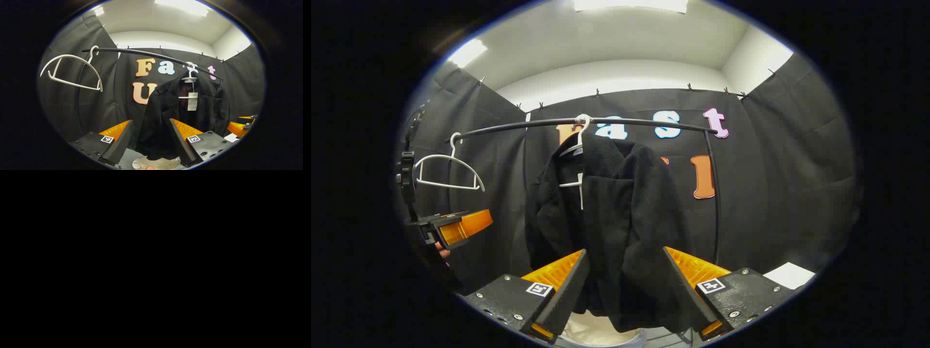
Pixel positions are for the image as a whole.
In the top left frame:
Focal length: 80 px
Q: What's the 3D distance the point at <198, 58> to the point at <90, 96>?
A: ~1612 mm
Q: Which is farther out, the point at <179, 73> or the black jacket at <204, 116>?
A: The point at <179, 73>
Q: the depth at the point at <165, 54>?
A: ~1085 mm
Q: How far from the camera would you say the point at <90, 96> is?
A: ~563 mm
